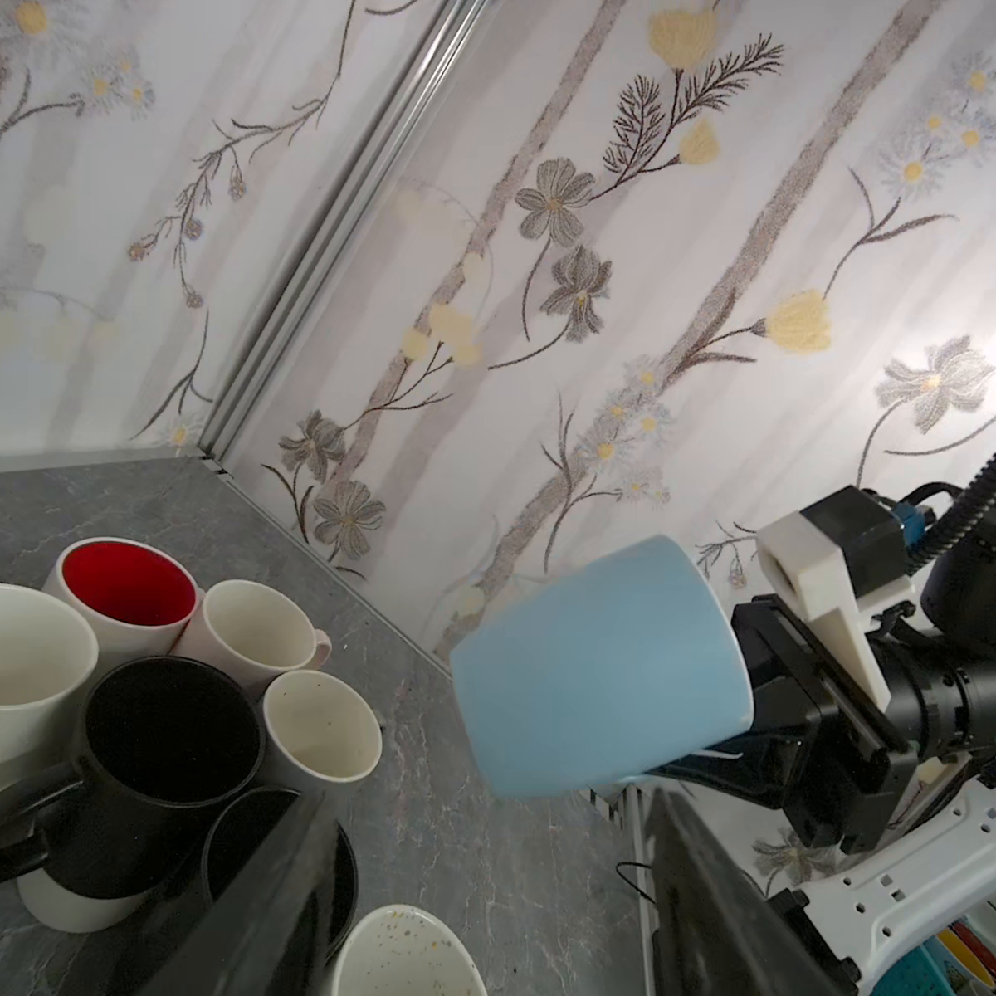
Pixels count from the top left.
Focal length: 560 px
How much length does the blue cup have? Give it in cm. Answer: 10.5 cm
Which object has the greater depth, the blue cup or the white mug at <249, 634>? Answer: the white mug
